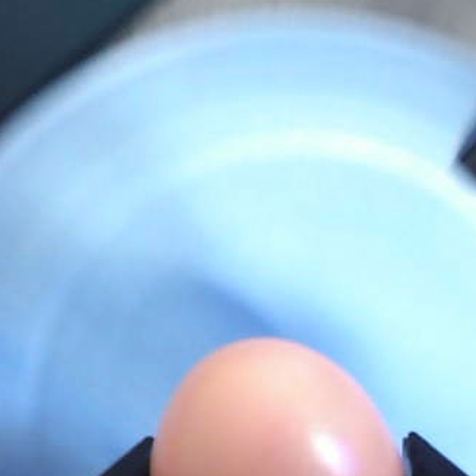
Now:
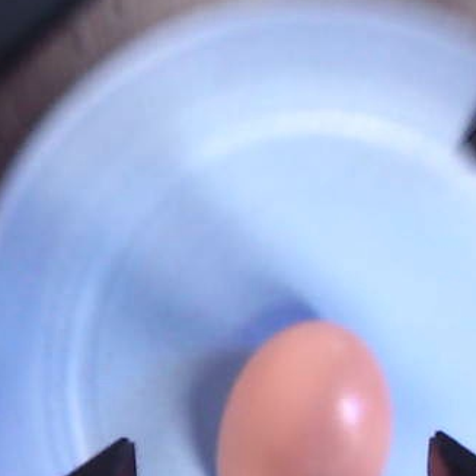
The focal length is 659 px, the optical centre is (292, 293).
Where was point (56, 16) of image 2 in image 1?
[52, 69]
